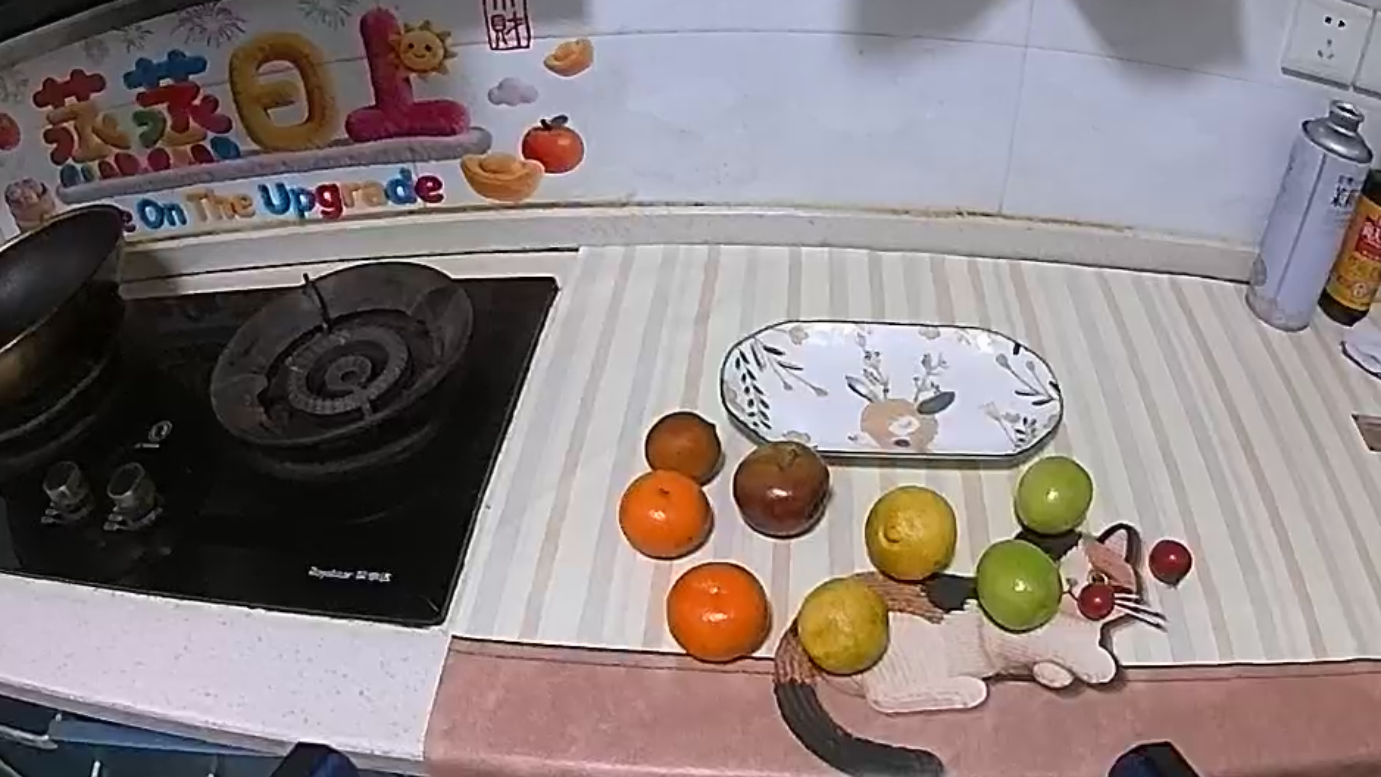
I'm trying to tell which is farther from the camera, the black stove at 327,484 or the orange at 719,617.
That's the black stove.
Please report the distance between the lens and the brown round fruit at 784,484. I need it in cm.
Somewhere near 61.1 centimetres.
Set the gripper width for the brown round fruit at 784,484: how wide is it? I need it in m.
Probably around 0.065 metres.
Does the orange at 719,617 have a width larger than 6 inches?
No.
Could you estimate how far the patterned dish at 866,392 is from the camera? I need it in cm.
Around 73.8 centimetres.
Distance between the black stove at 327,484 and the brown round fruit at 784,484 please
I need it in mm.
My estimate is 371 millimetres.
